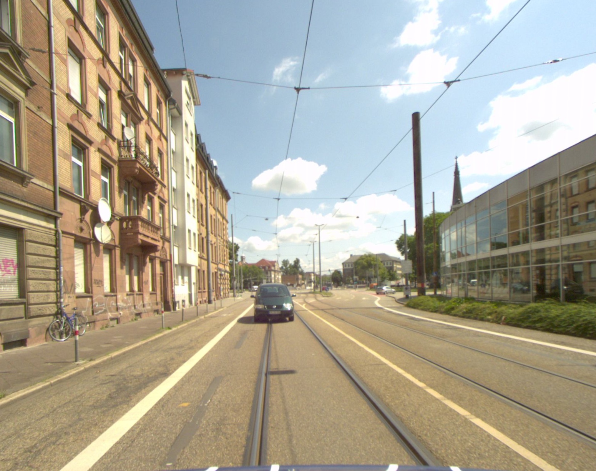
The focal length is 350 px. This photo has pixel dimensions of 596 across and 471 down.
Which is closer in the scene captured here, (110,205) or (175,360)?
(175,360)

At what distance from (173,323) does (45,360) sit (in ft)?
27.1

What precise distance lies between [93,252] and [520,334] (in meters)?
14.9

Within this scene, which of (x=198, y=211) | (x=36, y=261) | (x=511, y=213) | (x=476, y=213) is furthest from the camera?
(x=198, y=211)

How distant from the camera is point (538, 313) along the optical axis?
11.3 m

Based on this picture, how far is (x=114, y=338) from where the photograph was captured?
11073 mm

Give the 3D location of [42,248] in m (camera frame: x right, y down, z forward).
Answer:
(-7.73, 0.39, 10.12)

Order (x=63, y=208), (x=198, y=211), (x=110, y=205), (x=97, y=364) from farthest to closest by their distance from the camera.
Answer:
(x=198, y=211) → (x=110, y=205) → (x=63, y=208) → (x=97, y=364)

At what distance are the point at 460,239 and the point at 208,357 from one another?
3180 cm

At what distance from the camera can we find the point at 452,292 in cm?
3026

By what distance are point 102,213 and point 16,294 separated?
5.19 meters

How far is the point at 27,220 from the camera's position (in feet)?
31.7

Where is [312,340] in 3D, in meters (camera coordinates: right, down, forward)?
(0.40, 3.16, 10.22)

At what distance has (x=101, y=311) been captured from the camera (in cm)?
1320

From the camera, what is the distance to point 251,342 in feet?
33.7

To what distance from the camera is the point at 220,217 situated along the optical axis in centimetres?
4654

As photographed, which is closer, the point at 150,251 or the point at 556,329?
the point at 556,329

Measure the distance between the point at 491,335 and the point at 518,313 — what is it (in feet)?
8.66

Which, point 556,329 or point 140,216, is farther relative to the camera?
point 140,216

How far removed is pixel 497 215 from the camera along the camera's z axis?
81.6 feet

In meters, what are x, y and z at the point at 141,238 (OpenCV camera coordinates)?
(-7.33, 0.19, 15.97)

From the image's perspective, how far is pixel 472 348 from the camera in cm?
815

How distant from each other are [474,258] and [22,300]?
2582cm
